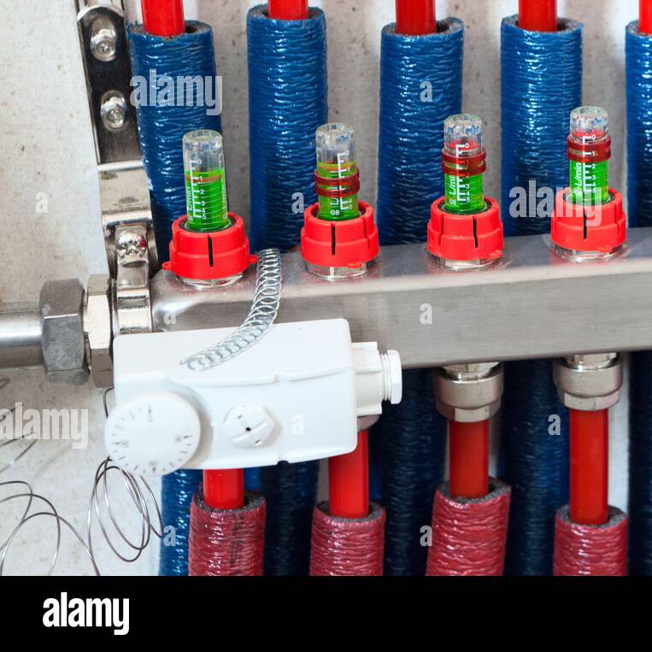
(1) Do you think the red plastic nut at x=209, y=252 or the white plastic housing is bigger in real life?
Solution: white plastic housing
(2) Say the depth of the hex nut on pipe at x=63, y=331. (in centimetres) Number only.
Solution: 90.9
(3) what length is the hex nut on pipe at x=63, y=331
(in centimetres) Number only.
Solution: 4.2
